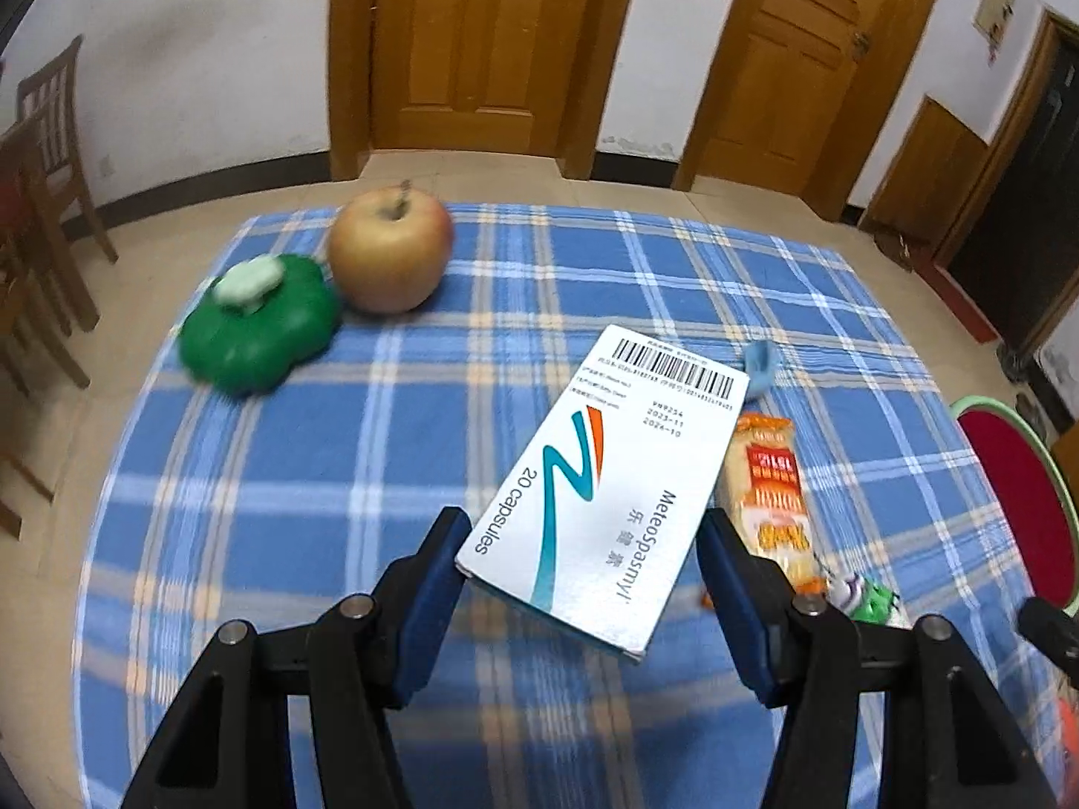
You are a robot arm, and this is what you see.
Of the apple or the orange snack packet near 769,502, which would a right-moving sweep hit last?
the orange snack packet
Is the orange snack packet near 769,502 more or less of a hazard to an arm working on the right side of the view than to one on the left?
more
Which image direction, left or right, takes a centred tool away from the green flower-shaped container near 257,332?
right
